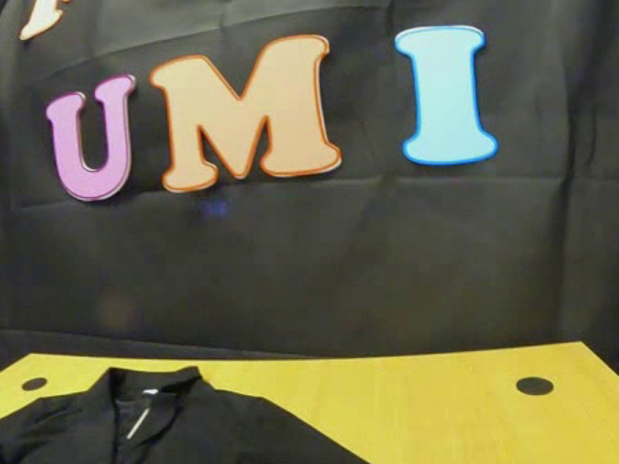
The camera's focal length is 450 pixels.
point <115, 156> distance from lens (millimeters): 913
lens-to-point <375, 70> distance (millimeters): 787
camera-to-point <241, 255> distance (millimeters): 865
